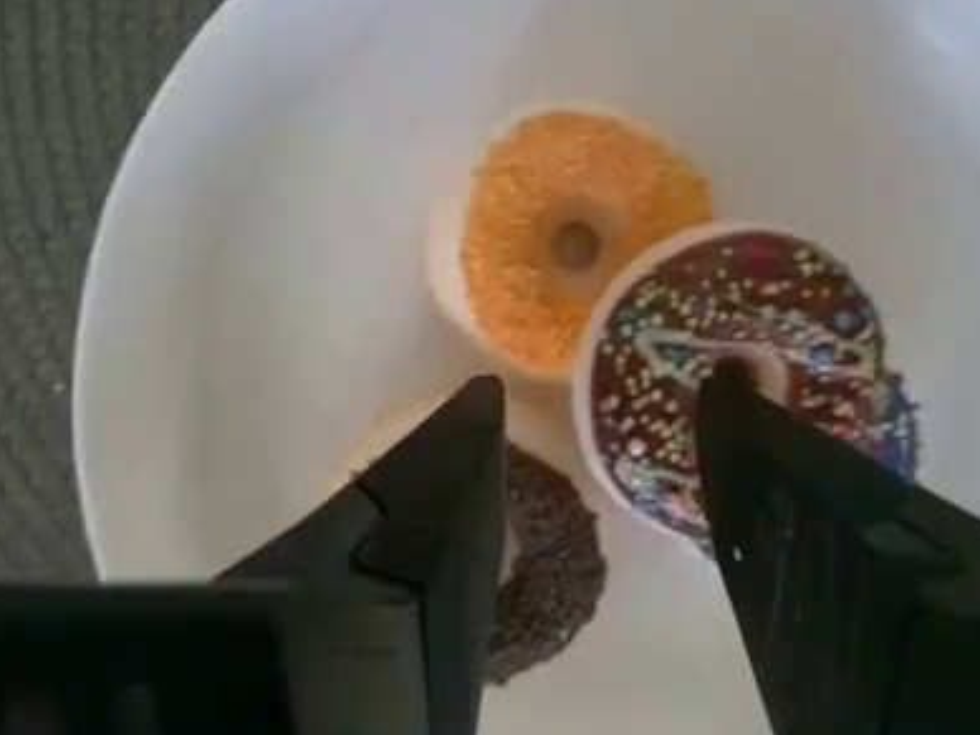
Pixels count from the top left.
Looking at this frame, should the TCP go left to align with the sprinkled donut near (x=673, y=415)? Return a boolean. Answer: false
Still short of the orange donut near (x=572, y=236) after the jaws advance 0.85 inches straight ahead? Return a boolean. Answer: true
